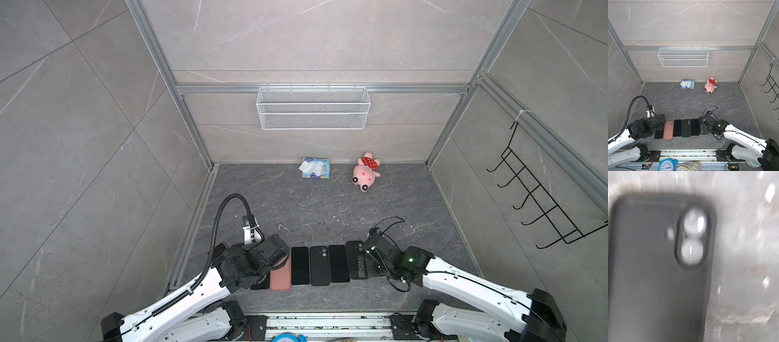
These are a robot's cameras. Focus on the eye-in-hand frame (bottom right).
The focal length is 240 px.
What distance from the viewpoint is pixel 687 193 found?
0.178 m

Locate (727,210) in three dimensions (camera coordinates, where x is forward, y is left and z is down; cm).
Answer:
(17.6, -2.2, -2.8)

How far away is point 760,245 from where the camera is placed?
0.172m

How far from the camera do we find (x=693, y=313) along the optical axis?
16.2 cm

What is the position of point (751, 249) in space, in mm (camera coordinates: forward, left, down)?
(171, -39, -3)

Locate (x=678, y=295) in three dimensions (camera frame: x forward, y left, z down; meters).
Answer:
(0.164, 0.011, 0.026)

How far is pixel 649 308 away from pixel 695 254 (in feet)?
0.156

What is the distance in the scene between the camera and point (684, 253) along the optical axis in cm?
17.1

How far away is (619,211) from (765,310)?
121 mm

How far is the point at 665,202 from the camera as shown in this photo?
0.576ft

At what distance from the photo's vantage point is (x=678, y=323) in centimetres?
16.1

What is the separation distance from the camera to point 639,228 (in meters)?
0.172

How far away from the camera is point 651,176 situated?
0.592 feet

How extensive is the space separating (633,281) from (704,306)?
0.052 meters

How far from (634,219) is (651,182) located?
0.027 meters

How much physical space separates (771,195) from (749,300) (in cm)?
6.8

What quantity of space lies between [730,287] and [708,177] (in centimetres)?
7.3

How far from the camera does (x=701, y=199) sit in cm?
17.7
